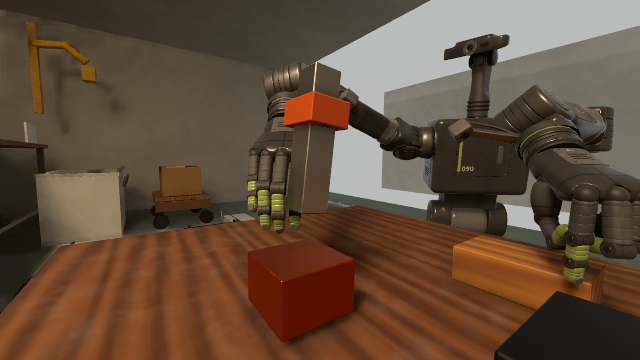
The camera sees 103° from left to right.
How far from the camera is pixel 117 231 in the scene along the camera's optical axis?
3.28 meters

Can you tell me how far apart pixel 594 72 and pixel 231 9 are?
6304 mm

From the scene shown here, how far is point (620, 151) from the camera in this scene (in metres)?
4.42

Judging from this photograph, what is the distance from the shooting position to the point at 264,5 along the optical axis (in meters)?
3.68

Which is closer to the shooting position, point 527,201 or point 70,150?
point 70,150

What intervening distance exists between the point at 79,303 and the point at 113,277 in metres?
0.07

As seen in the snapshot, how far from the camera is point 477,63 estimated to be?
2.677 feet

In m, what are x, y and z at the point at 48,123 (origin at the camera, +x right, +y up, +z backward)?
(-4.396, 0.915, -4.180)

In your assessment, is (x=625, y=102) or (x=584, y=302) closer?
(x=584, y=302)

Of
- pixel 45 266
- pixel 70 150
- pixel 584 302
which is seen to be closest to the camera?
pixel 584 302

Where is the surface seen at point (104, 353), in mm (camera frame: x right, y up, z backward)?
(-192, -155, -231)

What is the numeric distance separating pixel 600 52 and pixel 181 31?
289.57 inches

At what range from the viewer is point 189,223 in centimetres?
398.1

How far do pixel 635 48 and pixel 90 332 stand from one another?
7.11 metres

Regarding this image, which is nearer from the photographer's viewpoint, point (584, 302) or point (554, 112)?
point (584, 302)

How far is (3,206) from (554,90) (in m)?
9.79

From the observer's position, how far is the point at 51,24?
4117 mm

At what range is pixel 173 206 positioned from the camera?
3.69 meters

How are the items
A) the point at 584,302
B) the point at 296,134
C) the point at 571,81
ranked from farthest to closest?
the point at 571,81 → the point at 296,134 → the point at 584,302

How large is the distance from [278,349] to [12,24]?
20.912ft

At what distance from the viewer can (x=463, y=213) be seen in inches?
36.20

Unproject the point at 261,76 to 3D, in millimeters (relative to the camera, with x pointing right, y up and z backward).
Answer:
(-1392, 2463, -6142)

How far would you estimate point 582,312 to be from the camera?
0.448ft
